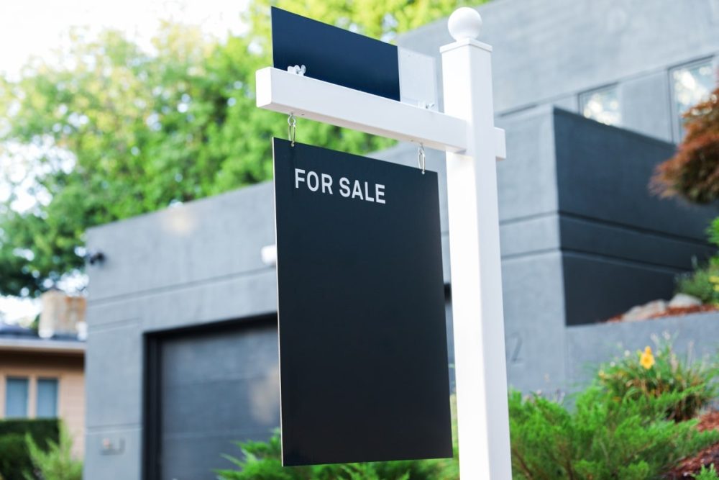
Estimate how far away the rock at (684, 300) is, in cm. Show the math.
Opposite edges: (668, 302), (702, 302)
Actual size: about 33.1 cm
Size in pixels = 702 - 668 = 34 px
Focal length: about 970 px
Distance = focal length * actual size / size in pixels = 970 * 33.1 / 34 = 944.3 cm
